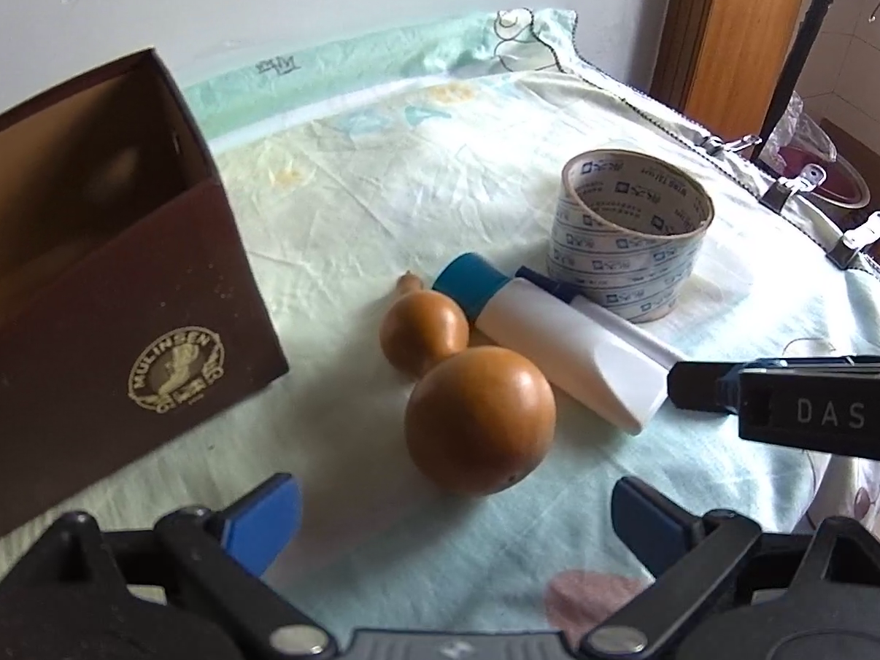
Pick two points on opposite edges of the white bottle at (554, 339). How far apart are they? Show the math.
Real span ≈ 12.3 cm
Edge pixels: (446, 267), (657, 408)
Apparent span = √((657 - 446)² + (408 - 267)²) = 254 px
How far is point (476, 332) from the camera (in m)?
0.266
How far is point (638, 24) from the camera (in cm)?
57.5
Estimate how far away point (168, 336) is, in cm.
19.2
